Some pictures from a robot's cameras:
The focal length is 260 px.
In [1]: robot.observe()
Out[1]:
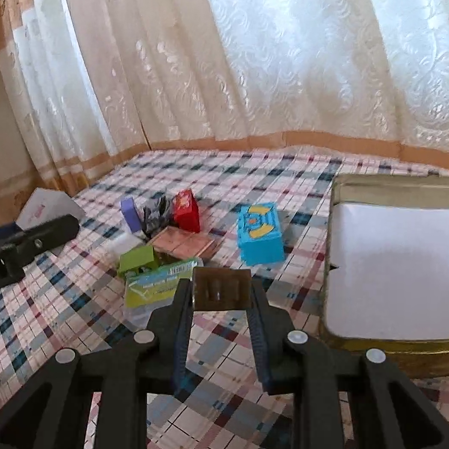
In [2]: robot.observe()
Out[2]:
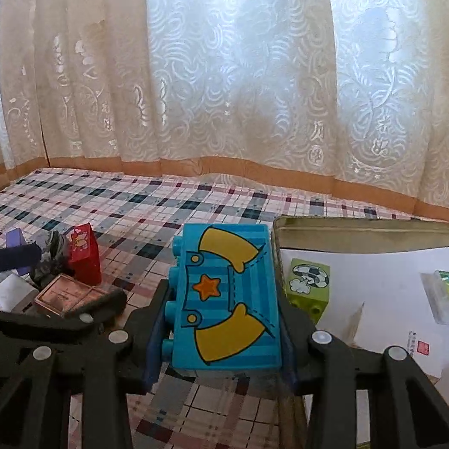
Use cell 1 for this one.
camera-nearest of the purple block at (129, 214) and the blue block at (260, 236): The blue block.
